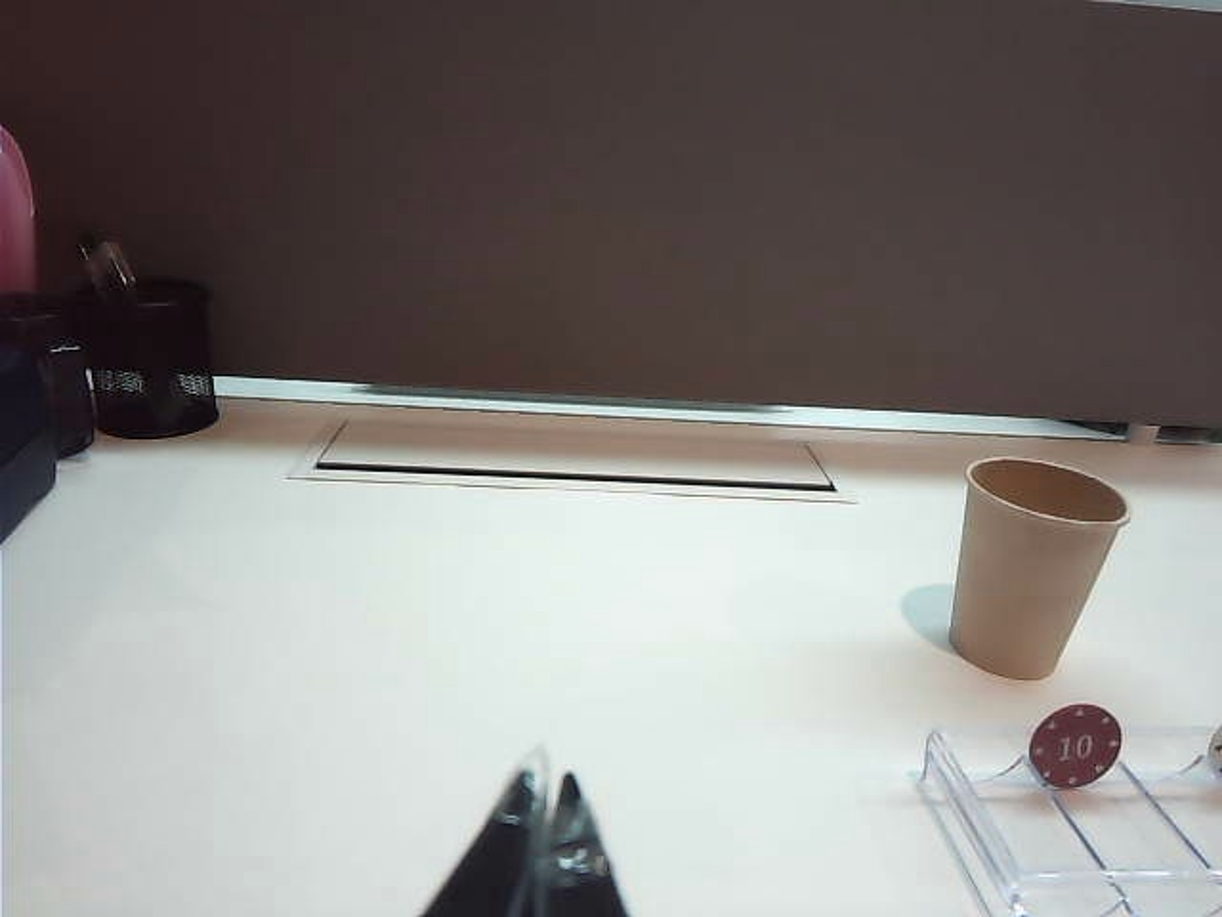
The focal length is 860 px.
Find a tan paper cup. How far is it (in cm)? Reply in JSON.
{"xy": [1041, 520], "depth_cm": 39.1}
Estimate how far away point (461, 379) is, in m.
0.71
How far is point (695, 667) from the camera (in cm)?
42.1
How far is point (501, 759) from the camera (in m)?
0.35
